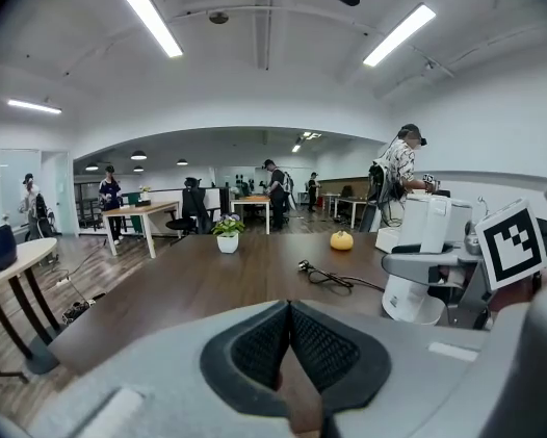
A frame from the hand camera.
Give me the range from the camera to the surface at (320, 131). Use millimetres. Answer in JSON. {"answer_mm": 2859}
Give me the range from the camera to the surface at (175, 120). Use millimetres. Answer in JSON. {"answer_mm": 2607}
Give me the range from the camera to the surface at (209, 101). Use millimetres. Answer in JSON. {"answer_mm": 2574}
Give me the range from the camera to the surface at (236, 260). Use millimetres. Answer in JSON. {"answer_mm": 574}
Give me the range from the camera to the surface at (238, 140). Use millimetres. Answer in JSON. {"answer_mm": 4986}
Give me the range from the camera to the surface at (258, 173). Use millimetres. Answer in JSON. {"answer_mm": 5359}
